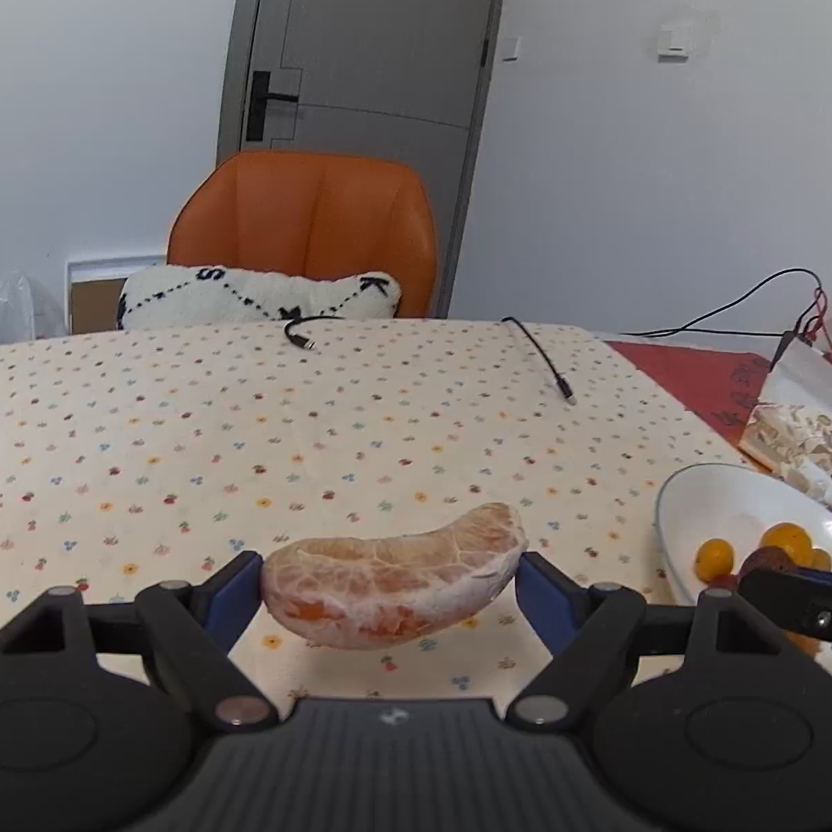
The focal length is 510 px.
**To bring the orange chair @ (306, 229) over to the plate @ (715, 503), does the robot need to move it down or up in the image?**
down

**Down or up in the picture: which way must the plate @ (715, 503) go to end up at the white cushion @ (262, 298)?**
up

**From the camera's point of view, does the peeled pomelo segment @ (392, 575) need to move closer or farther to get to the plate @ (715, 503)?**
farther

**Is the orange chair @ (306, 229) down or up from the peeled pomelo segment @ (392, 575) as it appears in the image?**
up

**Would carrying the white cushion @ (262, 298) to the peeled pomelo segment @ (392, 575) move it farther from the camera or closer to the camera?**
closer

